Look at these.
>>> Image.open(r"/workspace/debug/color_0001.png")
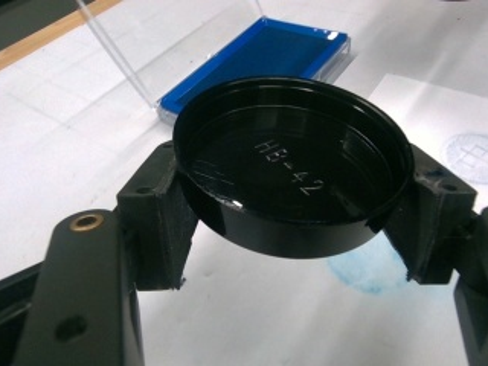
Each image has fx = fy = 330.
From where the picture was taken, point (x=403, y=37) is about 26.8cm away.
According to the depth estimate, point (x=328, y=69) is 24.6cm from the camera.
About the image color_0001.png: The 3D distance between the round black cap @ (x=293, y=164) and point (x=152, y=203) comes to 4.5cm.
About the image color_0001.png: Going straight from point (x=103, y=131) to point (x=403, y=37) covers 25.4cm.
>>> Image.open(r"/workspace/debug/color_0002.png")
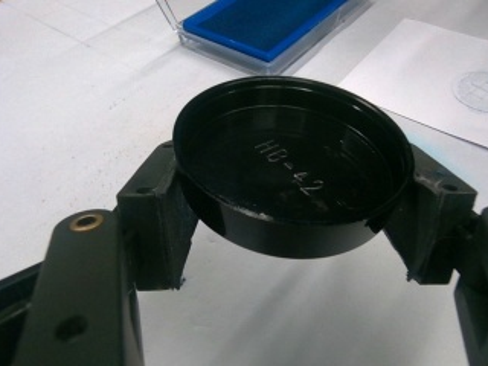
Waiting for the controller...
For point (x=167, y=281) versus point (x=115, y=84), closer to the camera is point (x=167, y=281).
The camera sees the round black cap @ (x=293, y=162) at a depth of 9.7cm.
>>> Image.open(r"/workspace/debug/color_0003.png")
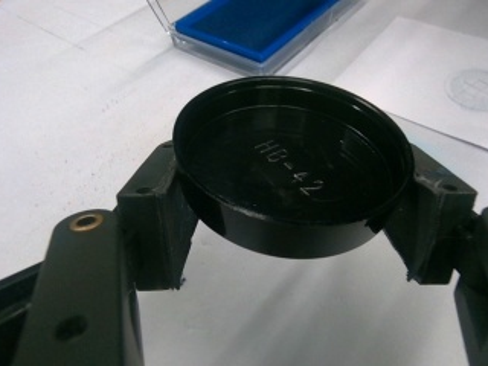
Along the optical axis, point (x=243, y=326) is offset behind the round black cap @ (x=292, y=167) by 2.3cm.
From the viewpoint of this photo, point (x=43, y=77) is 25.0cm away.
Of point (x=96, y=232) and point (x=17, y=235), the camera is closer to point (x=96, y=232).
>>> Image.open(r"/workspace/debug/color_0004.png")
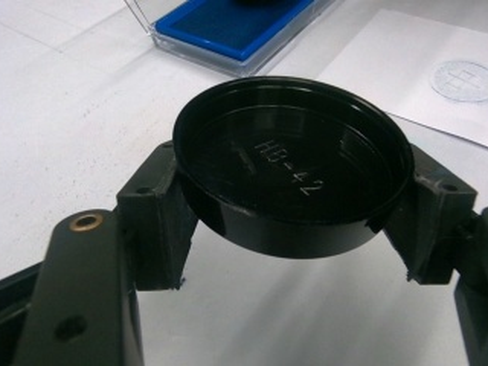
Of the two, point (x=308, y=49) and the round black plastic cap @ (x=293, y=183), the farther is point (x=308, y=49).
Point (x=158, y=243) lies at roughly 8.0cm from the camera.
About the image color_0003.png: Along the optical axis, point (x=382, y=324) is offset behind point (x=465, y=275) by 4.8cm.
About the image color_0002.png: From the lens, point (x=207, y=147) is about 10.4cm away.
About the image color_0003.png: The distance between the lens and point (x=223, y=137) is 11.5cm.
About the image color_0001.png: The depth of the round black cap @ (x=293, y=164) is 10.0cm.
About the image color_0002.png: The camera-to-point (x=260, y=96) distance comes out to 11.0cm.
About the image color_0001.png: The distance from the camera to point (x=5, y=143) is 26.9cm.
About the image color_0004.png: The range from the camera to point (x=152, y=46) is 25.4cm.
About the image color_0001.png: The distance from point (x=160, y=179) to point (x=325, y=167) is 4.8cm.
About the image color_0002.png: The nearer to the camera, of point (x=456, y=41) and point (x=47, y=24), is point (x=456, y=41).
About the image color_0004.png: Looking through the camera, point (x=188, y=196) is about 8.6cm away.
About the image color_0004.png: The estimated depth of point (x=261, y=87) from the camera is 11.3cm.
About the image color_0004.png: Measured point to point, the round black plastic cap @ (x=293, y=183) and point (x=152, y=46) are 20.4cm apart.
